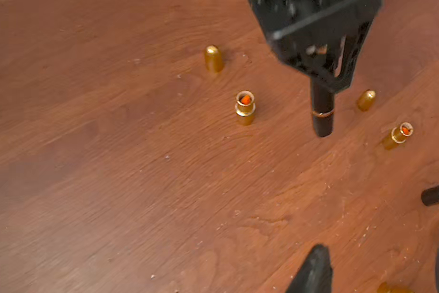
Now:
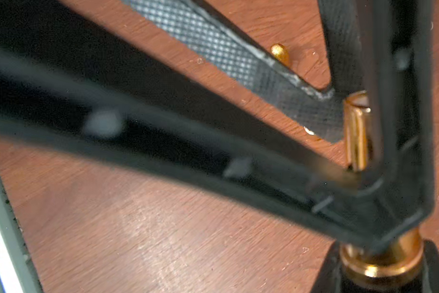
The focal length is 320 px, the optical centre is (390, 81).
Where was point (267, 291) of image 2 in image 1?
[203, 248]
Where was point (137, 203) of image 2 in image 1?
[75, 184]
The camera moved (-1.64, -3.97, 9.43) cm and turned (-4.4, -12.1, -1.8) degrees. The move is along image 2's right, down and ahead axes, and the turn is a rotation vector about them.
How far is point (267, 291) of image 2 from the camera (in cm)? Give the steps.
Match in image 1: (203, 248)
Lens distortion: small, but non-square pixels can throw off triangulation
Depth by eye ~ 26.6 cm
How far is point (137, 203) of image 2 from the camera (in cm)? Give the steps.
Match in image 1: (75, 184)
Lens distortion: small, but non-square pixels can throw off triangulation
Depth by eye ~ 26.8 cm
